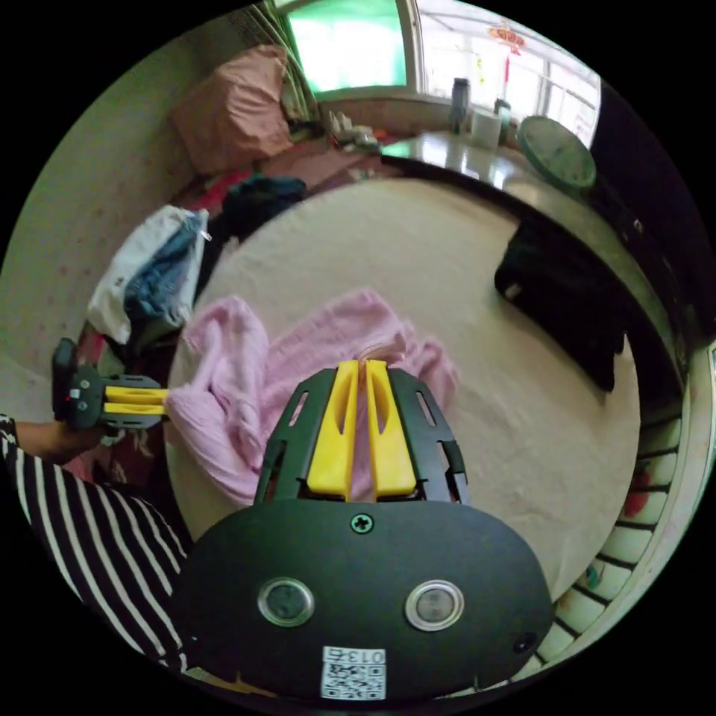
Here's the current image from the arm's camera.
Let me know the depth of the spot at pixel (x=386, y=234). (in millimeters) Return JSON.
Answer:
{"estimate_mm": 344}
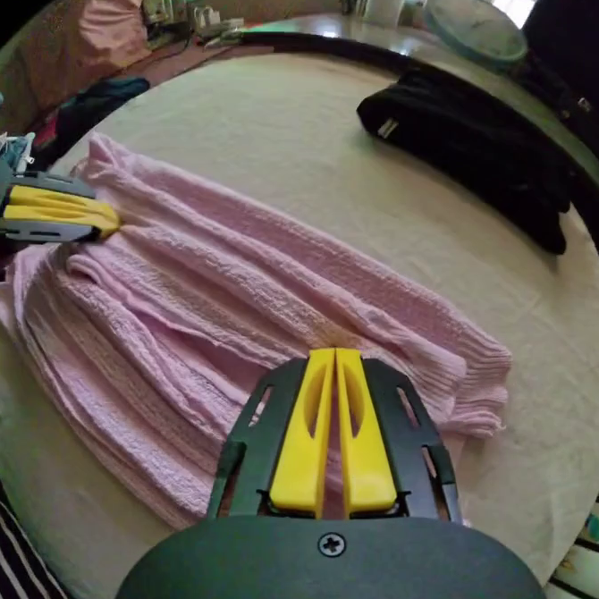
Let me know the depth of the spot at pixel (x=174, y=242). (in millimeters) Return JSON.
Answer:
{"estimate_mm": 193}
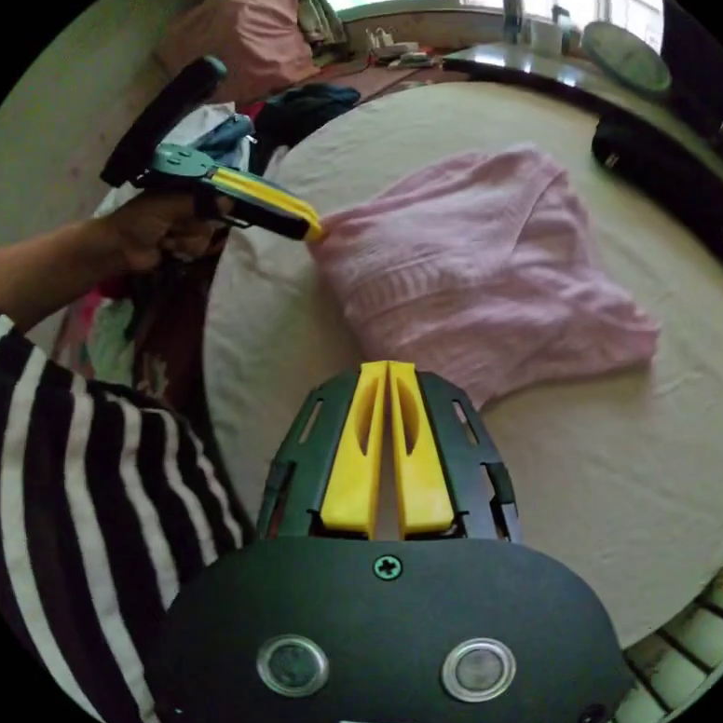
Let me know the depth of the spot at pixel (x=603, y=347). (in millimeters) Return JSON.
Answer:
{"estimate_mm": 170}
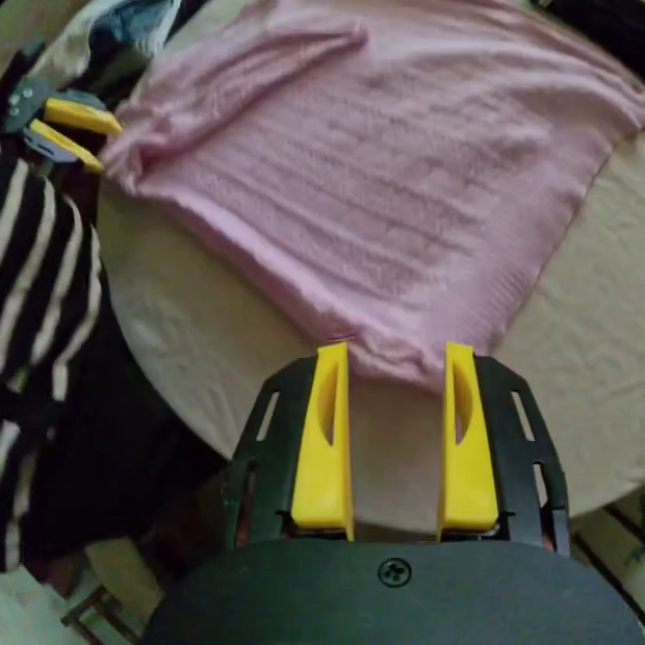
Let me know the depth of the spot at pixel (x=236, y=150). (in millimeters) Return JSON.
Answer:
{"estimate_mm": 245}
